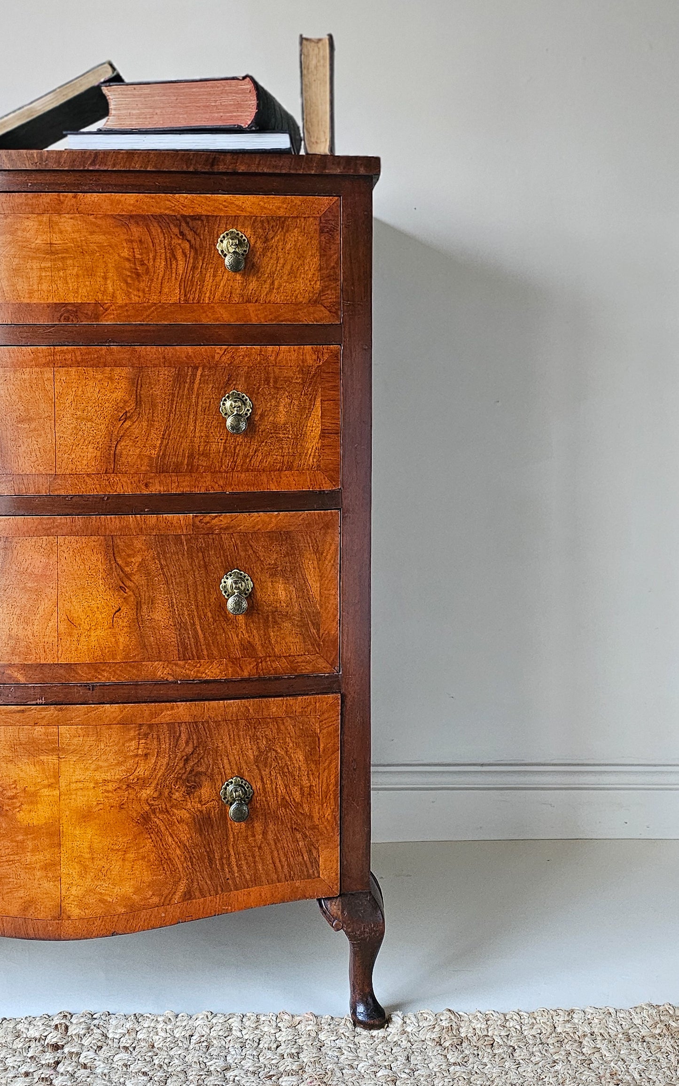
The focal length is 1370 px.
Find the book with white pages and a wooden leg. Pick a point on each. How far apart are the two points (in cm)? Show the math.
Book with white pages: pixel (177, 141), depth ≈ 150.3 cm
Wooden leg: pixel (361, 947), depth ≈ 158.3 cm
Offset in the image plane ≈ 93.2 cm
Depth offset = 158.3 - 150.3 = 8.0 cm
Total distance = √(offset in the image plane² + depth offset²) = √(93.2² + 8.0²) = 93.5 cm
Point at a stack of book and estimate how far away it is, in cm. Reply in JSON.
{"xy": [192, 119], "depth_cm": 150.1}
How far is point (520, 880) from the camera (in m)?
1.971
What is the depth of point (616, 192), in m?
2.050
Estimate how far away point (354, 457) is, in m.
1.538
